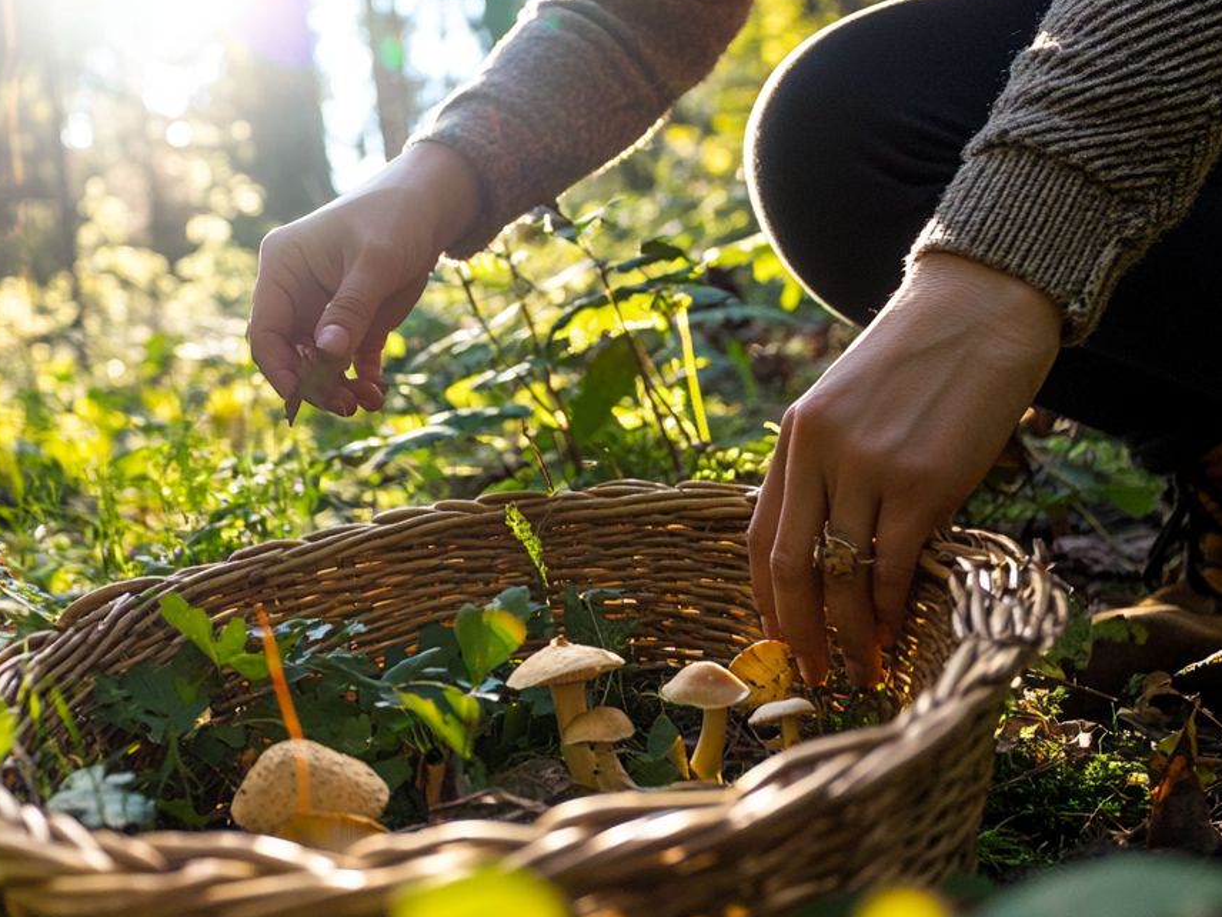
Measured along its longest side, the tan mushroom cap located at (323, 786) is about 5.6 cm.
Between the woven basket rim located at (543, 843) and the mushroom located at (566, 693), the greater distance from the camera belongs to the mushroom.
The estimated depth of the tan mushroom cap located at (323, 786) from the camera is 65.1 cm.
